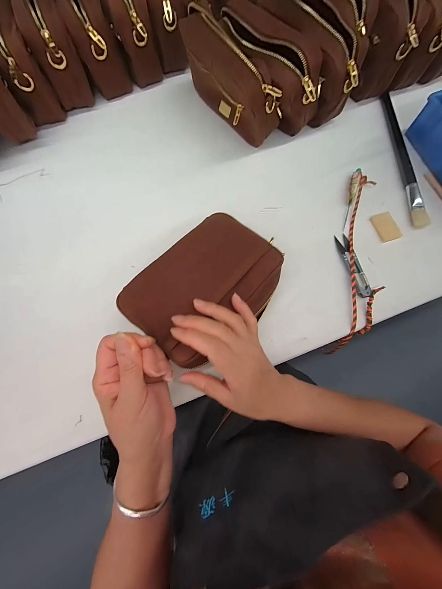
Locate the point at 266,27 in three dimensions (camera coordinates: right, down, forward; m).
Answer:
(0.066, -0.387, 0.332)

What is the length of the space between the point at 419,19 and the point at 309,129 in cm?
19.0

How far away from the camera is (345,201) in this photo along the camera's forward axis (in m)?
0.372

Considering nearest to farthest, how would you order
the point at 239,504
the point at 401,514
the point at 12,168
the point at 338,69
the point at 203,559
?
the point at 401,514 < the point at 203,559 < the point at 239,504 < the point at 338,69 < the point at 12,168

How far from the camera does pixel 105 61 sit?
1.285 ft

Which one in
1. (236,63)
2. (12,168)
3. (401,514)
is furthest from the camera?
(12,168)

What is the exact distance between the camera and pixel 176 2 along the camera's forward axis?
0.374 m

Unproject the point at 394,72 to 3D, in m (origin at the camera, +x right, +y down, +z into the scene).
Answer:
(0.311, -0.397, 0.409)

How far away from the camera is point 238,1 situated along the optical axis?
342 millimetres

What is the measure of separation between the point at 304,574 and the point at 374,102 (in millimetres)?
701

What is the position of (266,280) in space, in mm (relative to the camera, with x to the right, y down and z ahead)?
(55, -16, 272)

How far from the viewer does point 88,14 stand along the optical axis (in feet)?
1.131

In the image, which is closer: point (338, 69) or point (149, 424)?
point (149, 424)

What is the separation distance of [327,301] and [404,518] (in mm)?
227

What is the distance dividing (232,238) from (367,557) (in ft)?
1.000

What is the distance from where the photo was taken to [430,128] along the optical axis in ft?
1.246

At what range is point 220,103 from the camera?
1.364ft

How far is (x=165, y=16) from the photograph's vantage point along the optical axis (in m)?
0.373

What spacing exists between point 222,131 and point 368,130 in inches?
10.80

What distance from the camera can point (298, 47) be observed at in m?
0.310

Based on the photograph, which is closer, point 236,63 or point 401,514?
point 401,514

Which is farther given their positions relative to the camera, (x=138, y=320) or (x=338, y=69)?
(x=338, y=69)

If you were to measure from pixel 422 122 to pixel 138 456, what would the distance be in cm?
63.0
